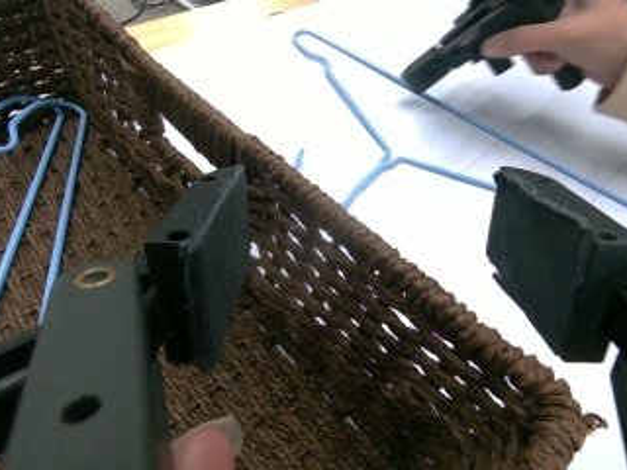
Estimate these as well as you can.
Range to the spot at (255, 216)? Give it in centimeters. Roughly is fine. 19
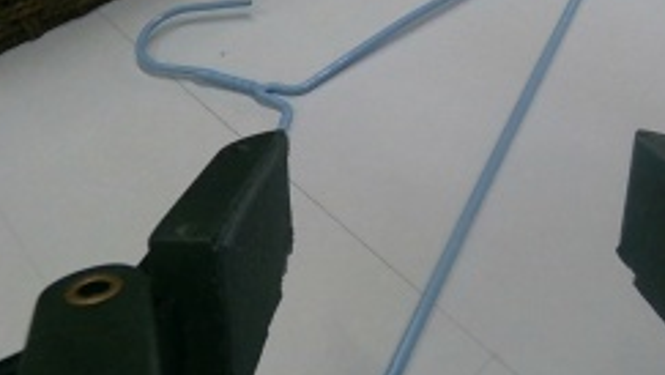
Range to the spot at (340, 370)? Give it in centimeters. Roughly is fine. 19
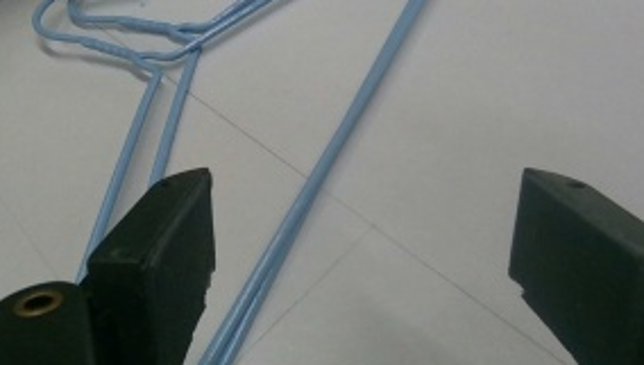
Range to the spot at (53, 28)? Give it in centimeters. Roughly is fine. 28
